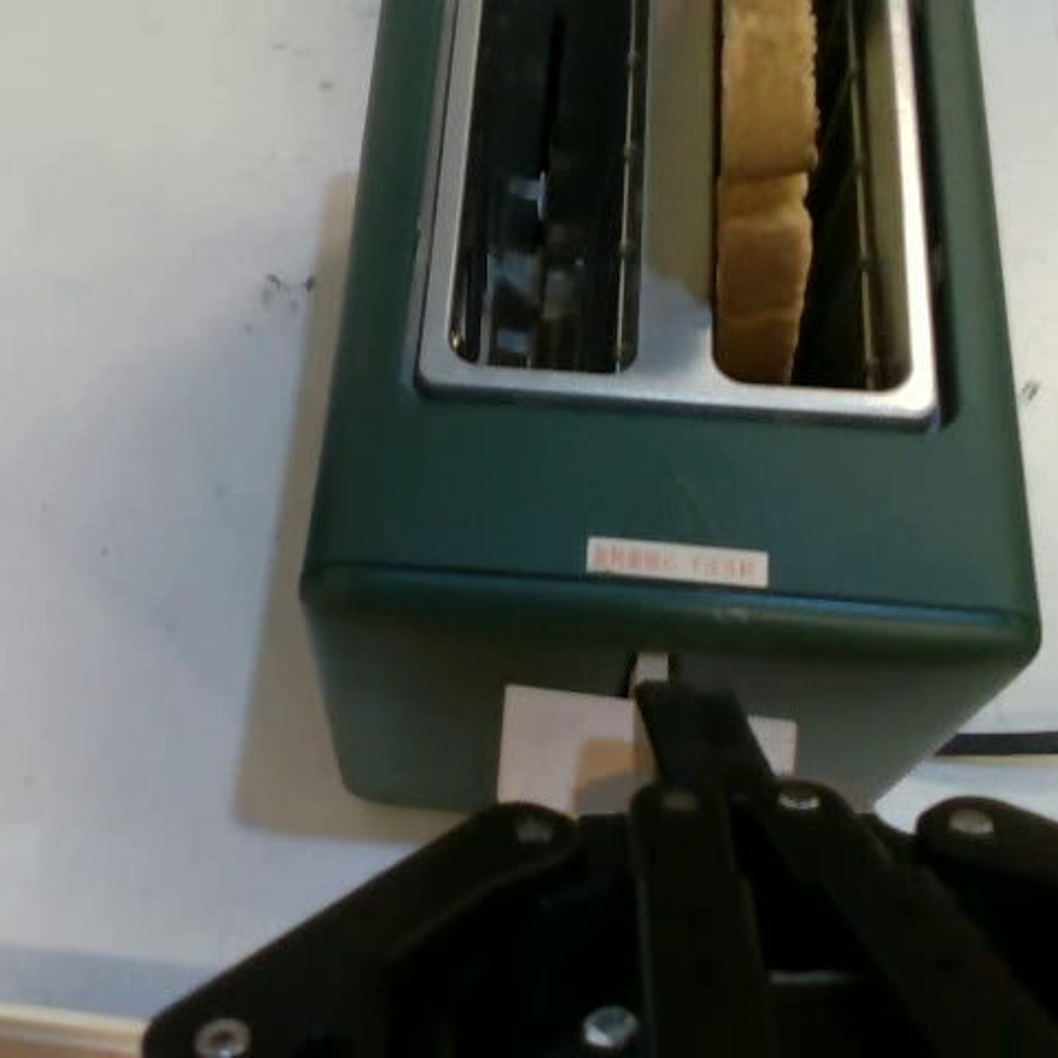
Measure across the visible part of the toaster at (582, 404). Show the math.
Physical span ≈ 12.1 cm
Opposite edges: (331, 404), (1015, 404)
Span in pixels = 1015 - 331 = 684 px
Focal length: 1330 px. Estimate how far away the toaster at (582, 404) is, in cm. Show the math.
Depth = focal length * physical span / span in pixels = 1330 * 12.1 / 684 = 23.5 cm
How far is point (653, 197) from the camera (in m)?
0.253
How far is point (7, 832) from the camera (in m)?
0.359
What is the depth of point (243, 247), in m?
0.436
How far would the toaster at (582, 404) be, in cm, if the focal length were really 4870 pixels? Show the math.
Depth = focal length * physical span / span in pixels = 4870 * 12.1 / 684 = 86.2 cm
